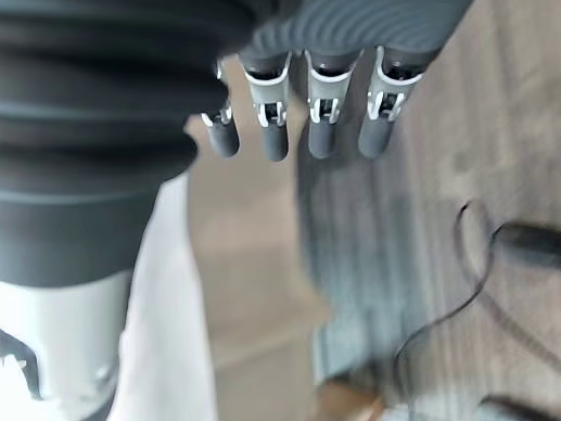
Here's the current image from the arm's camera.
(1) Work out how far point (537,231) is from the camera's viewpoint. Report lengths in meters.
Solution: 0.550m.
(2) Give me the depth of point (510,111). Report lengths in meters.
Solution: 0.594m.
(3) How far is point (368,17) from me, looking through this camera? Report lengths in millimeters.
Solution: 77mm.
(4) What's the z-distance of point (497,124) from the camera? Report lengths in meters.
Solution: 0.605m.
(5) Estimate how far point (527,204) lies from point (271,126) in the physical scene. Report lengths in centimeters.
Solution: 59.0cm.
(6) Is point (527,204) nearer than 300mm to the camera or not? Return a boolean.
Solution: False
